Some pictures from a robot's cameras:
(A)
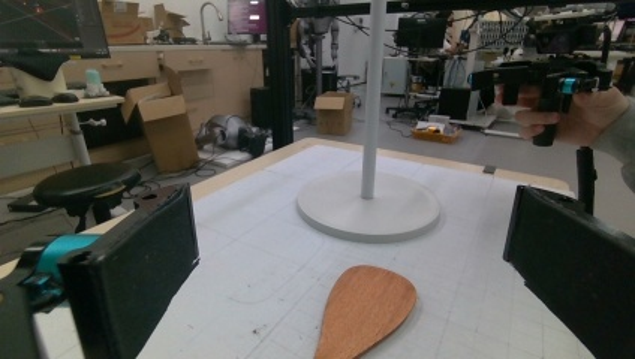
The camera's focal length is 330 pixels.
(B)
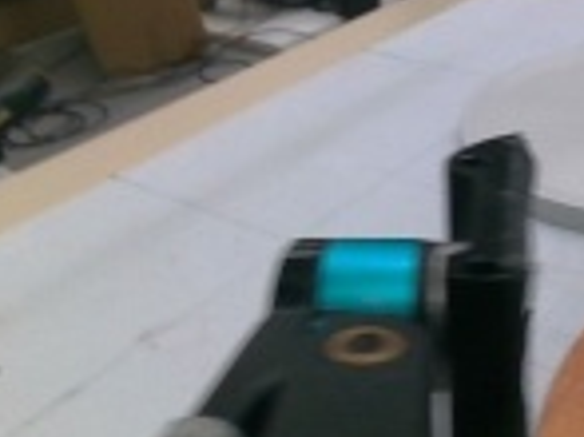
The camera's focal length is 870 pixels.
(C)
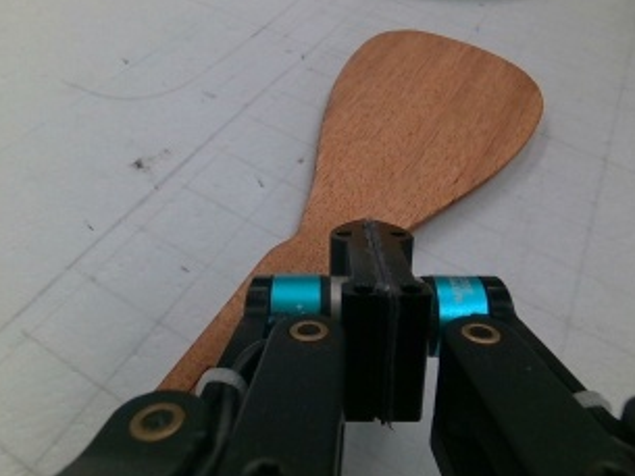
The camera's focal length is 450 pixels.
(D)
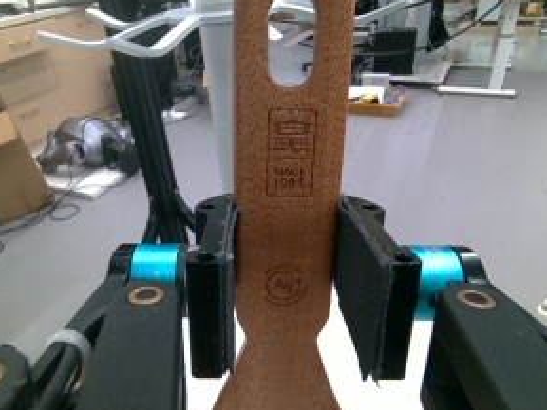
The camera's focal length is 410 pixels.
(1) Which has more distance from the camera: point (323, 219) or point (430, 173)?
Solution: point (430, 173)
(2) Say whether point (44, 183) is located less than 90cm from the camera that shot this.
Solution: no
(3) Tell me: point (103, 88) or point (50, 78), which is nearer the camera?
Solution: point (50, 78)
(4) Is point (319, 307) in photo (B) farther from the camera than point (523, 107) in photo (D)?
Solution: no
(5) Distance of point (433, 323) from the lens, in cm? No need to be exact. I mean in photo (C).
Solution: 8cm
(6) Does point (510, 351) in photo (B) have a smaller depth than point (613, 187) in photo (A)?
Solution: yes
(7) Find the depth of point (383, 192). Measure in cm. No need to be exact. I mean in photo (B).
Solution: 42cm
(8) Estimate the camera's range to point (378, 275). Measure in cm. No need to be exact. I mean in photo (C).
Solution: 8cm
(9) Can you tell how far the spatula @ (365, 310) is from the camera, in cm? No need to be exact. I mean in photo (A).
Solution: 29cm
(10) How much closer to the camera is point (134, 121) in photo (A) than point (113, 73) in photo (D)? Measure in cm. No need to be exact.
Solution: 45cm
